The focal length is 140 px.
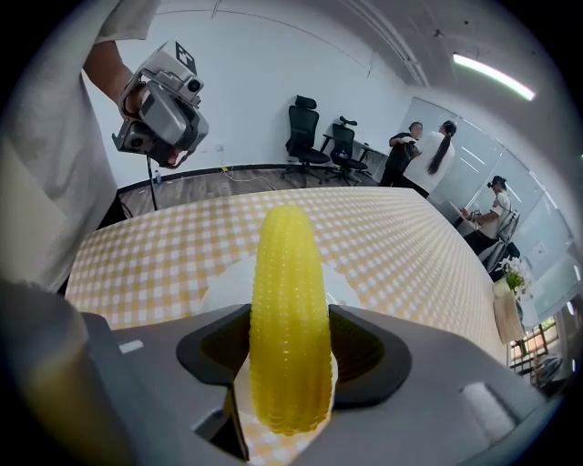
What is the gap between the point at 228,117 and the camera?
1314mm

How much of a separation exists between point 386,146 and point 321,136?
1873 millimetres

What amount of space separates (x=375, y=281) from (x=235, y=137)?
211.2 centimetres

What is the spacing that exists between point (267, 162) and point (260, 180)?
436mm

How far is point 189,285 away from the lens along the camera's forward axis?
0.374 feet

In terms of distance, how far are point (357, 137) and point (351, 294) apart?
3124 mm

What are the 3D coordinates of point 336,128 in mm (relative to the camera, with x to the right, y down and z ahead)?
(779, -1834, 1953)

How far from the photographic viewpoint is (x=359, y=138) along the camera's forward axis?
7.353 feet

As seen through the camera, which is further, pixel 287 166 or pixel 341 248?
pixel 287 166

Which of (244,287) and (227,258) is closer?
(244,287)

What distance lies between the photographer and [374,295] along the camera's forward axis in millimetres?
147

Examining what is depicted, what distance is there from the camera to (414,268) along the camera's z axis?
0.627ft

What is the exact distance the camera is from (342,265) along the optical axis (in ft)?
0.553

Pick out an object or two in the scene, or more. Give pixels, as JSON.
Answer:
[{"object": "corn cob", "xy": [290, 309]}]

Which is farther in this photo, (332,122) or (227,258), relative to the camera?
(332,122)

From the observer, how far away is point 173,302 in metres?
0.099

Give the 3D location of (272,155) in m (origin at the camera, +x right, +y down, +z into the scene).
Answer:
(-0.280, -1.227, 1.917)

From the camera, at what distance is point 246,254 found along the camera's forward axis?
15.3cm
